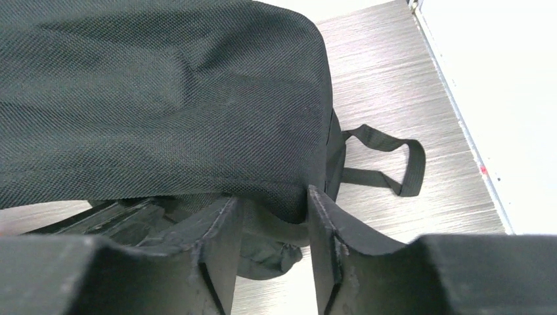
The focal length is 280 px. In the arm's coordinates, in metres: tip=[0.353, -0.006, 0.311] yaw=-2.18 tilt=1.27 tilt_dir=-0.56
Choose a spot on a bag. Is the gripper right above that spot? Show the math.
Bag: pixel (167, 94)
Spot straight below the gripper: (274, 190)
Offset right in the image: about -0.039 m
Offset up in the image: about 0.033 m
Image right, in the arm's axes = (cos(yaw), sin(yaw)) = (cos(-2.18), sin(-2.18)) = (-0.572, -0.820)
Image up, in the arm's axes = (-sin(yaw), cos(yaw)) = (0.820, -0.572)
Move = offset right * image right + offset up * image up = -0.039 * (-0.572, -0.820) + 0.033 * (0.820, -0.572) = (0.049, 0.013) m
Target = tip + move = (0.353, -0.006) + (0.049, 0.013) = (0.402, 0.007) m
Distance to move = sqrt(0.049^2 + 0.013^2) = 0.051 m
Lined up (within 0.02 m)? 0.051 >= 0.02, so no
